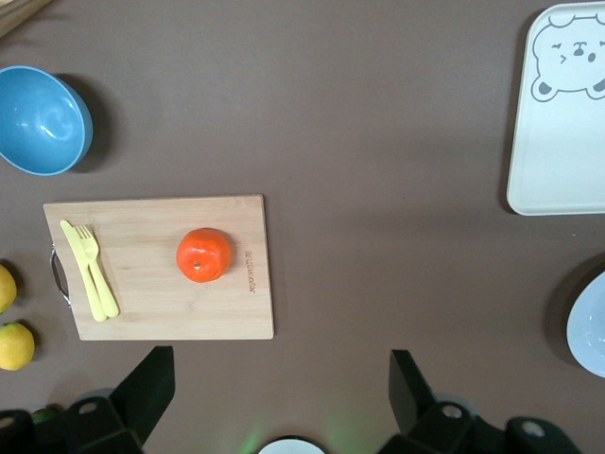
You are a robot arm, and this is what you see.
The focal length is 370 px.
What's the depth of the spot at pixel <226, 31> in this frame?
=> I'd estimate 0.47 meters.
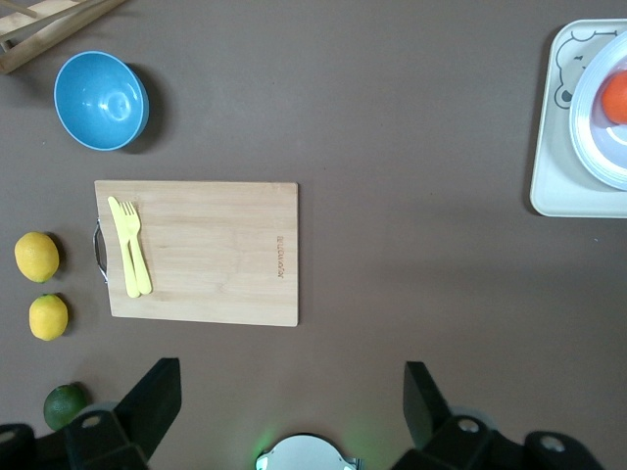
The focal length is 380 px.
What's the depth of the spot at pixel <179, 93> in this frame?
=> I'd estimate 0.58 meters.
